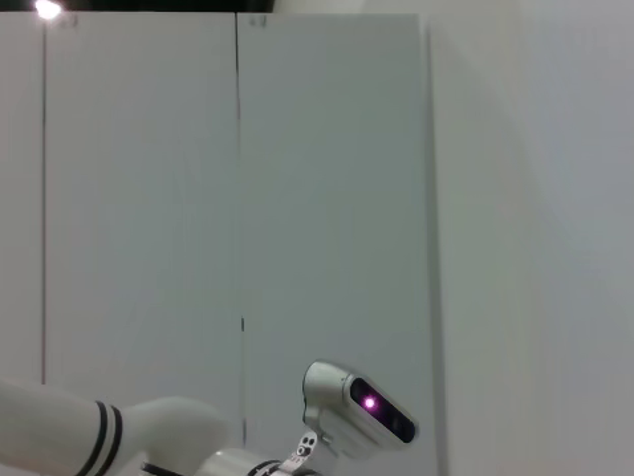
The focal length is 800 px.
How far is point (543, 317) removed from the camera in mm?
1044

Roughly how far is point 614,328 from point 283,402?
681 millimetres

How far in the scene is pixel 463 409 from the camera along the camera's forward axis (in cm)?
131.2

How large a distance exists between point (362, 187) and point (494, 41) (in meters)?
0.374

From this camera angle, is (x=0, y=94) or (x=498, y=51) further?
(x=0, y=94)

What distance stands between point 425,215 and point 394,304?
17.3cm

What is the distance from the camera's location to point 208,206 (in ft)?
4.775

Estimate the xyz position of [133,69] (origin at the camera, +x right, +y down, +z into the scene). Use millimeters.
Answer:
(-333, -305, 1488)

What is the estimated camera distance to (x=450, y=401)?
1.376 meters

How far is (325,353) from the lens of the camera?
4.658ft

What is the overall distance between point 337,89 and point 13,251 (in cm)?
64.6

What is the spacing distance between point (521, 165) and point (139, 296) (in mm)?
708

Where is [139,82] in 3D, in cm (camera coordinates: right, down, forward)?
(-32.1, -28.1, 148.5)

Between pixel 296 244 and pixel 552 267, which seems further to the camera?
pixel 296 244

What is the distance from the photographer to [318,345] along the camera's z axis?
1422 millimetres

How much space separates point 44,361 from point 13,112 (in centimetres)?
44.9

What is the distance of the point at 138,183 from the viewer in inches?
57.40

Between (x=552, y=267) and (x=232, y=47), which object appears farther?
(x=232, y=47)

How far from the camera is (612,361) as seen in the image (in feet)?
2.895

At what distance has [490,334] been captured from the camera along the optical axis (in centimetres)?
120.9

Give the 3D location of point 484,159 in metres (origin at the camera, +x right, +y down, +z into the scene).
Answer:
(0.258, -0.120, 1.236)
